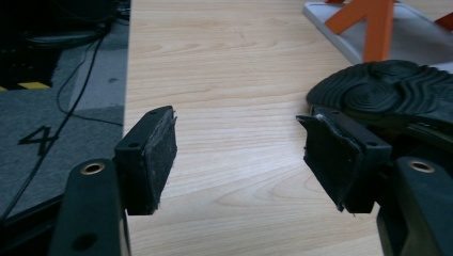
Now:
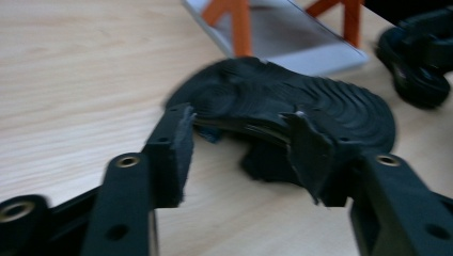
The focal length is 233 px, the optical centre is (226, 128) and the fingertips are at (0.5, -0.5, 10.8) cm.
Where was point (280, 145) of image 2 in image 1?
[442, 148]
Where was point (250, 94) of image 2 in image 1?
[413, 93]
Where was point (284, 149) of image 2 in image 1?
[445, 152]
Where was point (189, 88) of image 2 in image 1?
[332, 85]
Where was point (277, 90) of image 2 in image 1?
[445, 92]
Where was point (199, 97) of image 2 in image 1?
[352, 92]
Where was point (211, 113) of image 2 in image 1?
[371, 108]
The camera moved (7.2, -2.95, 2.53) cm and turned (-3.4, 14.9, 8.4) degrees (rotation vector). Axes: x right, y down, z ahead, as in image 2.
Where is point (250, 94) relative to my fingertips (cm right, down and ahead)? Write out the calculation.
In image 1: (413, 93)
Lens distortion: small
Corrected for the turn = (413, 93) rotated by (3.4, -14.9, -8.4) degrees = (324, 65)
Shift in x = 324 - 250 = 74 px
Pixels from centre = 324 - 226 = 98 px
Depth = (focal length × move right - pixels from centre × move ahead) / shift = (233 × 7.2 - 98 × 2.53) / 74 = (1677.6 - 247.94) / 74 = 1429.66 / 74 = 19.3 cm
Right of the camera = (x - centre x) × depth / focal length = (250 - 226) × 19.3 / 233 = 2.0 cm
Down from the camera = (y - centre y) × depth / focal length = (94 - 128) × 19.3 / 233 = -2.8 cm
From the fingertips = (right, down, depth) - fingertips = (2.0, -2.8, 19.3) - (0.5, -0.5, 10.8) = (1.5, -2.3, 8.5) cm
Would closing now pinch that exact spot? no
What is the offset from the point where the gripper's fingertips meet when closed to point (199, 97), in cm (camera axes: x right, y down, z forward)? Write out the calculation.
In image 1: (352, 92)
Lens distortion: small
Corrected for the turn = (352, 92) rotated by (3.4, -14.9, -8.4) degrees = (276, 69)
Shift in x = 276 - 199 = 77 px
Pixels from centre = 276 - 226 = 50 px
Depth = (focal length × move right - pixels from centre × move ahead) / shift = (233 × 7.2 - 50 × 2.53) / 77 = (1677.6 - 126.5) / 77 = 1551.1 / 77 = 20.1 cm
Right of the camera = (x - centre x) × depth / focal length = (199 - 226) × 20.1 / 233 = -2.3 cm
Down from the camera = (y - centre y) × depth / focal length = (97 - 128) × 20.1 / 233 = -2.7 cm
From the fingertips = (right, down, depth) - fingertips = (-2.3, -2.7, 20.1) - (0.5, -0.5, 10.8) = (-2.8, -2.2, 9.3) cm
Would closing now pinch that exact spot? no
